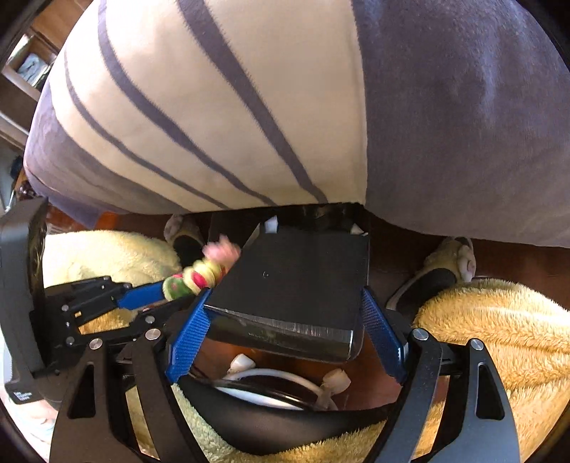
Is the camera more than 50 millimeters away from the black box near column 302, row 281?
Yes.
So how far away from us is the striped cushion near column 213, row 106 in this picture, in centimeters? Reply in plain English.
The camera sees the striped cushion near column 213, row 106 at a depth of 8.2 centimeters.
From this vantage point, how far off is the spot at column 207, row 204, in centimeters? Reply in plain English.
Along the camera's viewing axis, the spot at column 207, row 204 is 22.9 centimeters out.
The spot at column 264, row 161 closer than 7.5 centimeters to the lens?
No.
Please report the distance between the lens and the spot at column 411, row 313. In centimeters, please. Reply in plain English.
The spot at column 411, row 313 has a depth from the camera of 33.1 centimeters.
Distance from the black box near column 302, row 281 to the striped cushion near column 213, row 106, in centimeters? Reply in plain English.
The striped cushion near column 213, row 106 and the black box near column 302, row 281 are 9.1 centimeters apart.
